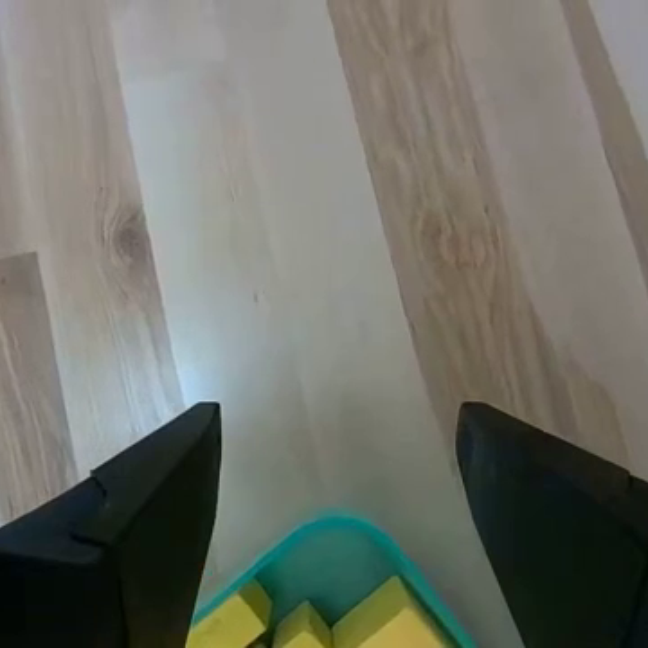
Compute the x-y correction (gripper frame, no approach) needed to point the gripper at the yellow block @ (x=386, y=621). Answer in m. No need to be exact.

0.02 m to the right, 0.09 m down

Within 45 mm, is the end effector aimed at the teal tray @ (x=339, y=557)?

Nope

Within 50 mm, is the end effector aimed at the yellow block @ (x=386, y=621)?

Nope

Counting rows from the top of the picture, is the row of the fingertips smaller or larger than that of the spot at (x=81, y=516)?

Smaller

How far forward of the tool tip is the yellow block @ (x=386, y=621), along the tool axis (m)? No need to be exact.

Roughly 0.04 m

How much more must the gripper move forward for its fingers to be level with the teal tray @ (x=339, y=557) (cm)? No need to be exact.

Roughly 7 cm

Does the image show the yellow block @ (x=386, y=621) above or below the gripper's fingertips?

Below

